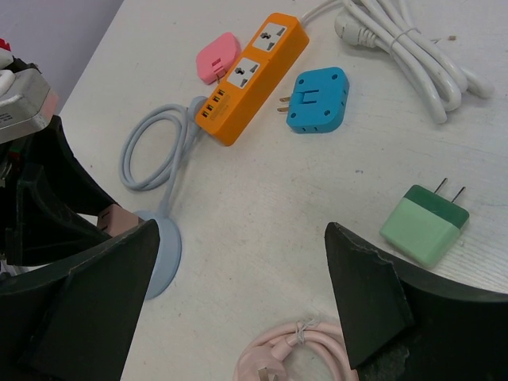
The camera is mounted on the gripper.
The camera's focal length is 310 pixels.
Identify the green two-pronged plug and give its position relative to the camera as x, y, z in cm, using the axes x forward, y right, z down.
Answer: [20.9, 11.5, 2.1]
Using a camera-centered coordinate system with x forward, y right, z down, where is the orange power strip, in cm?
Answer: [33.8, 2.8, -16.8]
